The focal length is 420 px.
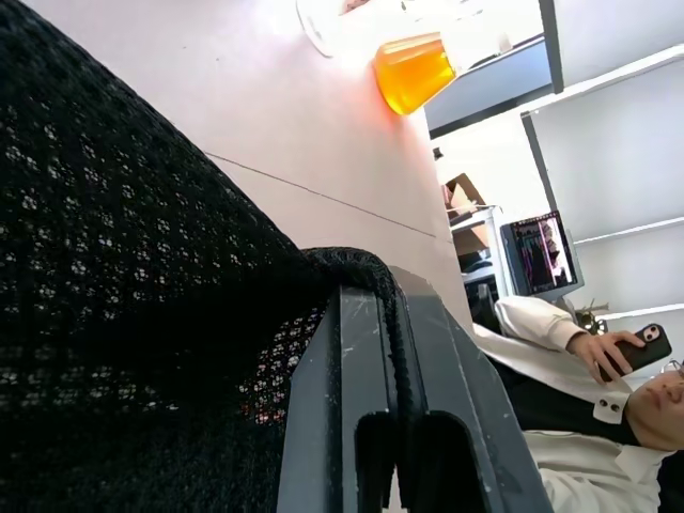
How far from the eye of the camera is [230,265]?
9.9 centimetres

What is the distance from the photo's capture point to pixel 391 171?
0.55 meters

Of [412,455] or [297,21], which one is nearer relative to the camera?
[412,455]

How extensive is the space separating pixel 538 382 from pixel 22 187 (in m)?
1.16

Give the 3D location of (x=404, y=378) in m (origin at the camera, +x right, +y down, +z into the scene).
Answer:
(0.009, 0.018, 0.063)

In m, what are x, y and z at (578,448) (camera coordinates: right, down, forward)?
(0.527, 0.426, 0.922)

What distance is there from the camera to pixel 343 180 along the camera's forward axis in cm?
41.4

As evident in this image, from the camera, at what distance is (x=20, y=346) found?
0.12 metres

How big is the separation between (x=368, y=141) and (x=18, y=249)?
0.43 meters

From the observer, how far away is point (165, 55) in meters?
0.24

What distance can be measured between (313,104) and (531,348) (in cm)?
89.9

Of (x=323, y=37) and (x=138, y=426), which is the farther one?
(x=323, y=37)

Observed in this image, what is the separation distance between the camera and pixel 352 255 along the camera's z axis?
3.36 inches

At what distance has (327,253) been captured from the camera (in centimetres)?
8.9

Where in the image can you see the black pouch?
(128, 321)

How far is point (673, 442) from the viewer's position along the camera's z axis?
0.84 m

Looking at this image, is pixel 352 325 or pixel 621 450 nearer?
pixel 352 325

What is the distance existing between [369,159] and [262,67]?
0.606 ft
